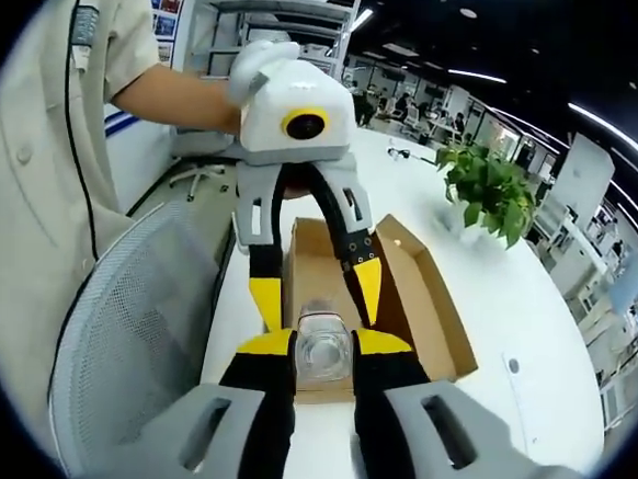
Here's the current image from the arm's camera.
Which is farther out, the spot at x=205, y=169 or the white worktop seen at x=499, y=299? Tell me briefly. Answer: The spot at x=205, y=169 lies farther out.
Is the brown box seen at x=428, y=299 farther from the camera than the green plant seen at x=486, y=194? Answer yes or no. Answer: No
How far from the camera would you say the bottle seen at x=326, y=349 is? I need it in cm. Tell me briefly. Answer: About 9.8 cm from the camera.
What distance separates the spot at x=170, y=193 from the camera? I need it in cm. Tell me briefly. Answer: I'd estimate 172.6 cm.
Quick one: depth of the spot at x=273, y=174? I need it in cm. Tell me briefly. Answer: Maybe 15.8 cm.
distance from camera to the spot at x=322, y=224? I need it in cm. Tell me briefly. Answer: It's roughly 41.5 cm from the lens.
